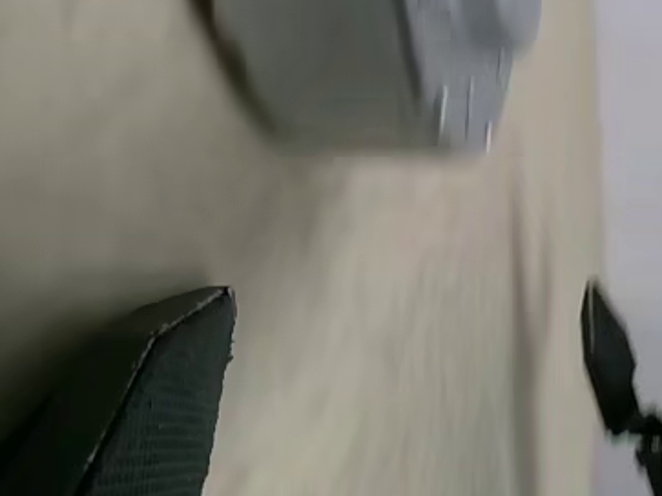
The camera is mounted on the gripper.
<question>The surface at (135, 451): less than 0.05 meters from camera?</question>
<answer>Nope</answer>
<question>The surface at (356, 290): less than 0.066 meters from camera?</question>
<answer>Nope</answer>
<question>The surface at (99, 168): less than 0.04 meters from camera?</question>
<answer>Nope</answer>
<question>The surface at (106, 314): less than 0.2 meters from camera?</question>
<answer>Yep</answer>
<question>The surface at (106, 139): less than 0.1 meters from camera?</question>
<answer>Yep</answer>
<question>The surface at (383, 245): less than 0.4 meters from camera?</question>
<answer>Yep</answer>
